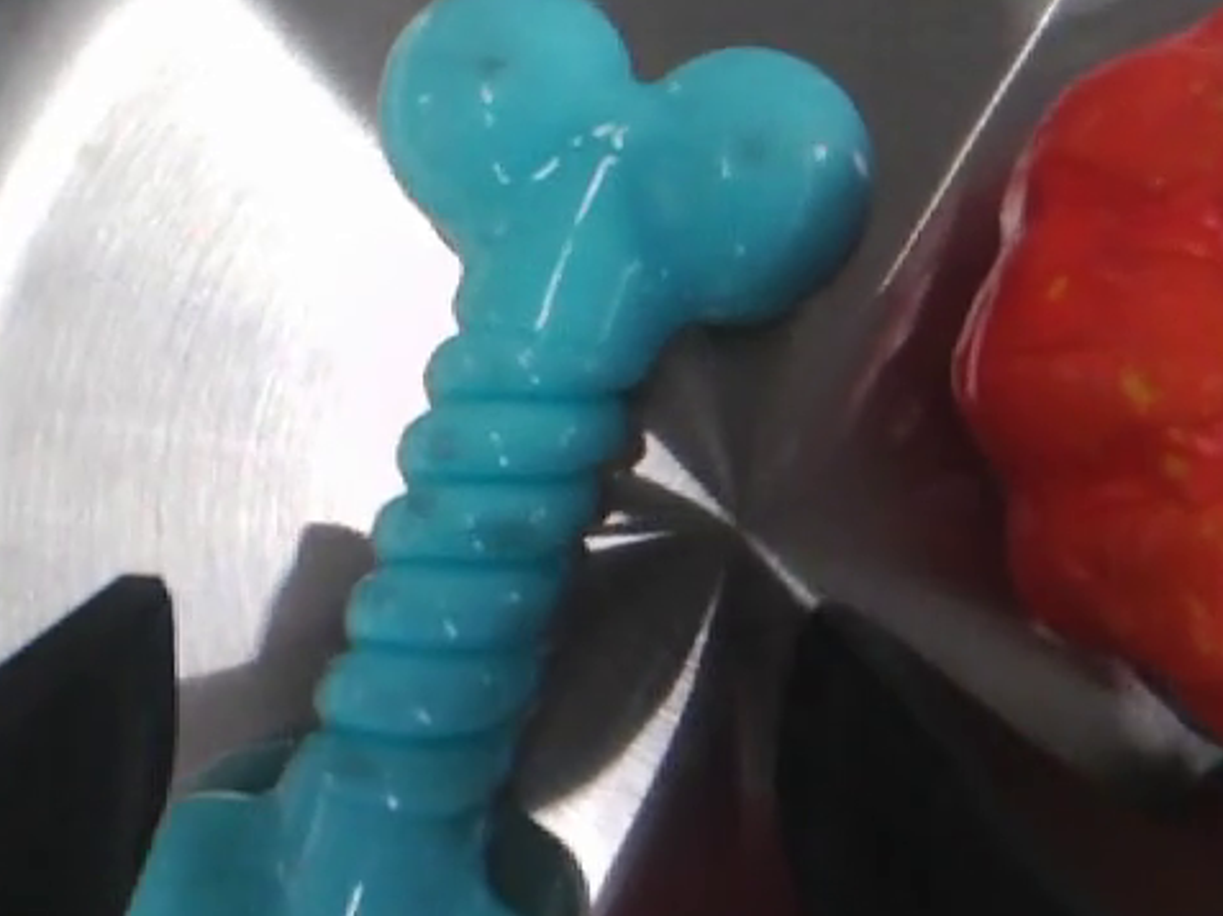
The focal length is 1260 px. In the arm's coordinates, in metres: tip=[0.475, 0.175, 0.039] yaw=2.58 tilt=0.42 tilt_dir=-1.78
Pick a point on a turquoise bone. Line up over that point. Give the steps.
Turquoise bone: at (524, 447)
Going straight down, the gripper lands at: (494, 677)
Gap right in the picture ~ 0.003 m
Gap up in the picture ~ 0.025 m
Picture right, in the arm's axes = (cos(yaw), sin(yaw)) = (cos(2.58), sin(2.58)) = (-0.846, 0.533)
Picture up, in the arm's axes = (-sin(yaw), cos(yaw)) = (-0.533, -0.846)
Move = gap right * picture right + gap up * picture up = 0.003 * (-0.846, 0.533) + 0.025 * (-0.533, -0.846) = (-0.016, -0.020) m
Target = tip + move = (0.475, 0.175) + (-0.016, -0.020) = (0.459, 0.155) m
Length of the move = sqrt((-0.016)**2 + (-0.020)**2) = 0.026 m
Lined up before the move (within 0.02 m)? 0.026 >= 0.02, so no
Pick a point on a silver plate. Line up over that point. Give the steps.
Silver plate: at (78, 293)
Going straight down, the gripper lands at: (494, 677)
Gap right in the picture ~ -0.059 m
Gap up in the picture ~ 0.043 m
Picture right, in the arm's axes = (cos(yaw), sin(yaw)) = (cos(2.58), sin(2.58)) = (-0.846, 0.533)
Picture up, in the arm's axes = (-sin(yaw), cos(yaw)) = (-0.533, -0.846)
Move = gap right * picture right + gap up * picture up = -0.059 * (-0.846, 0.533) + 0.043 * (-0.533, -0.846) = (0.027, -0.068) m
Target = tip + move = (0.475, 0.175) + (0.027, -0.068) = (0.502, 0.107) m
Length of the move = sqrt(0.027**2 + (-0.068)**2) = 0.073 m
Lined up before the move (within 0.02 m)? 0.073 >= 0.02, so no
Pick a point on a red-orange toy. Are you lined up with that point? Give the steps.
Red-orange toy: at (1139, 393)
Going straight down, the gripper lands at: (494, 677)
Gap right in the picture ~ 0.062 m
Gap up in the picture ~ 0.032 m
Picture right, in the arm's axes = (cos(yaw), sin(yaw)) = (cos(2.58), sin(2.58)) = (-0.846, 0.533)
Picture up, in the arm's axes = (-sin(yaw), cos(yaw)) = (-0.533, -0.846)
Move = gap right * picture right + gap up * picture up = 0.062 * (-0.846, 0.533) + 0.032 * (-0.533, -0.846) = (-0.070, 0.006) m
Target = tip + move = (0.475, 0.175) + (-0.070, 0.006) = (0.405, 0.181) m
Length of the move = sqrt((-0.070)**2 + 0.006**2) = 0.070 m
Lined up (within 0.02 m)? 0.070 >= 0.02, so no
